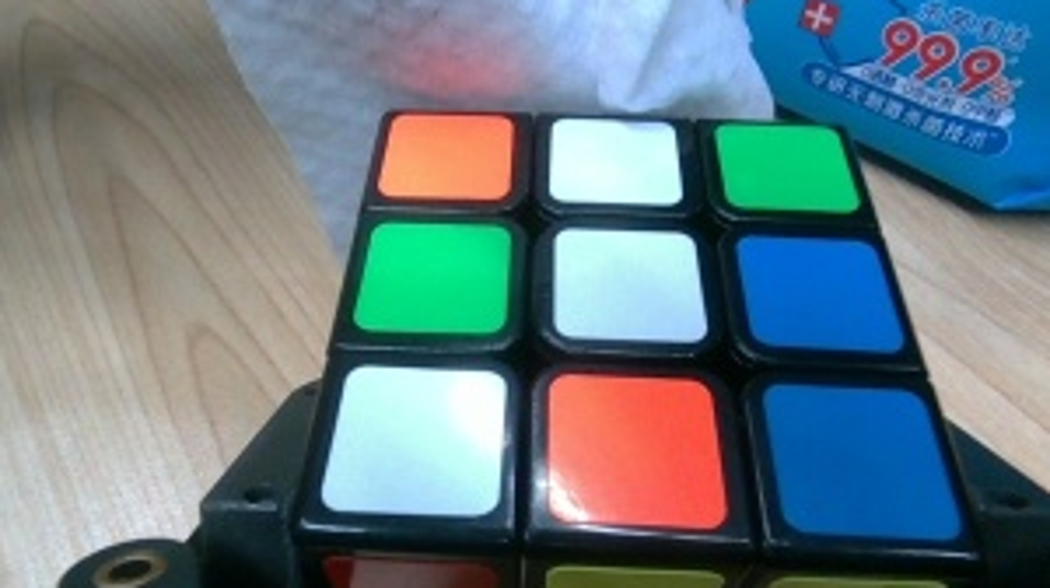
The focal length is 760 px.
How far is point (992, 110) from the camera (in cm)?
13.8
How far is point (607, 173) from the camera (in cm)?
7.6
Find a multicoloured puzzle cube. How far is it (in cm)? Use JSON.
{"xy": [635, 516], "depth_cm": 5.5}
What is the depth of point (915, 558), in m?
0.054
